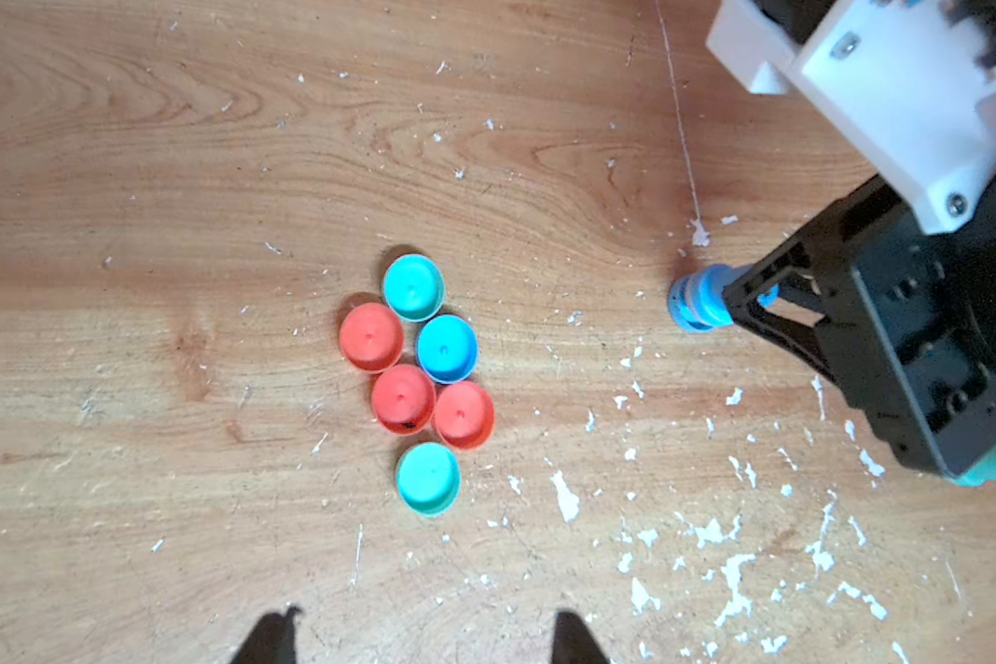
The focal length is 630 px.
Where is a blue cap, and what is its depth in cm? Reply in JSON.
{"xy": [415, 281], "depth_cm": 26.5}
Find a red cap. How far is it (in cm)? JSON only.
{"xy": [402, 397], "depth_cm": 25.7}
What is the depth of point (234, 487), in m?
0.238
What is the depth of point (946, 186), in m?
0.172
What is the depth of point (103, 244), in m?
0.237
